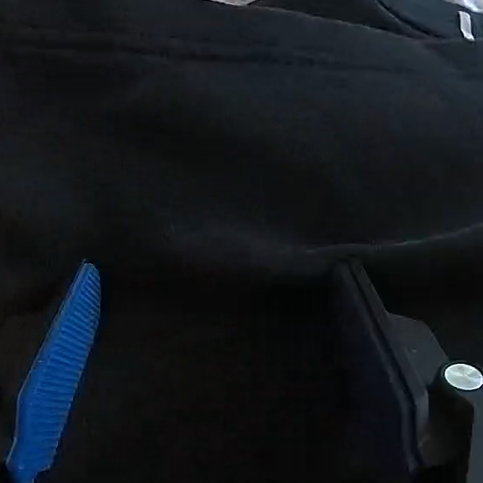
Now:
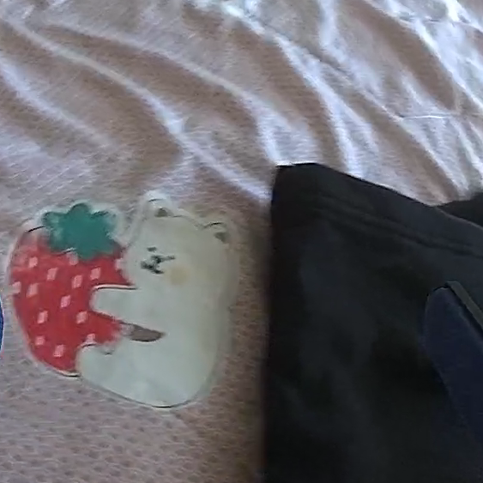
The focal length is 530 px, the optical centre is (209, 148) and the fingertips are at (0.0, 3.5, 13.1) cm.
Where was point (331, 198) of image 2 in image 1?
[0, 23]
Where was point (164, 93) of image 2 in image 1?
out of view
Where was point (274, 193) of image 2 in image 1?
out of view
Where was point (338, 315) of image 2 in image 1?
[10, 200]
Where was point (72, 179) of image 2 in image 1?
out of view
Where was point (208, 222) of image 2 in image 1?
out of view
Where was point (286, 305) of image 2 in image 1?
out of view
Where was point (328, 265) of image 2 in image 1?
out of view
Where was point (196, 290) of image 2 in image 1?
out of view
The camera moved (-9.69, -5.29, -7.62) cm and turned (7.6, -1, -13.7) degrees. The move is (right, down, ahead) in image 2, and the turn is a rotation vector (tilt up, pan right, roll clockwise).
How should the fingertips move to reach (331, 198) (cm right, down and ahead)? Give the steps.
Match in image 1: (0, 23)
Lens distortion: significant, but it mostly cancels in the depth
With the camera's turn undone = (0, 23) rotated by (-7.6, 1, 13.7) degrees = (42, 52)
Shift in x = 42 - 331 = -289 px
Pixels from centre = 42 - 209 = -167 px
Depth = (focal length * move right - pixels from centre * move ahead) / shift = (530 * (-9.69) - (-167) * (-7.62)) / (-289) = (-5135.7 - 1272.54) / (-289) = -6408.24 / (-289) = 22.2 cm
Right of the camera = (x - centre x) * depth / focal length = (331 - 209) * 22.2 / 530 = 5.1 cm
Down from the camera = (y - centre y) * depth / focal length = (198 - 148) * 22.2 / 530 = 2.1 cm
From the fingertips = (right, down, depth) - fingertips = (5.1, 2.1, 22.2) - (0.0, 3.5, 13.1) = (5.1, -1.4, 9.1) cm
Between the fingers? no
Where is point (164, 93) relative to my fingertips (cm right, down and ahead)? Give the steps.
Match in image 1: out of view, so can't triangulate
Depth ≈ 27.5 cm
Right of the camera = (x - centre x) * depth / focal length = (164 - 209) * 27.5 / 530 = -2.3 cm
Down from the camera = (y - centre y) * depth / focal length = (93 - 148) * 27.5 / 530 = -2.9 cm
From the fingertips = (right, down, depth) - fingertips = (-2.3, -2.9, 27.5) - (0.0, 3.5, 13.1) = (-2.3, -6.4, 14.4) cm
Between the fingers? no
